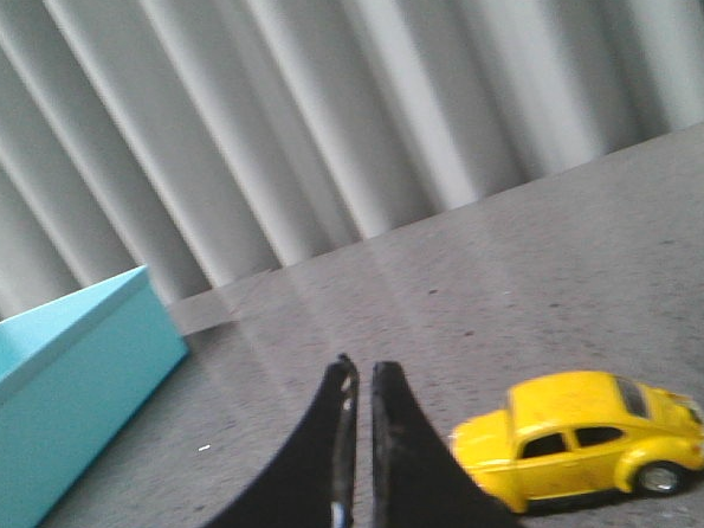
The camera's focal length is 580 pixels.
Question: Where along the depth axis is pixel 59,46, counting from the camera? Report lengths in centimeters.
Answer: 72.2 centimeters.

Question: Give the range difference of pixel 695,186 relative to pixel 314,487. Report lengths in centimeters.
Answer: 37.7 centimeters.

Question: I need to know: is pixel 189,210 over 200 centimeters from the camera? Answer yes or no.
Answer: No.

Question: How far does pixel 161,117 lie from the point of view of this shot? Report lengths in centimeters.
Answer: 71.6 centimeters.

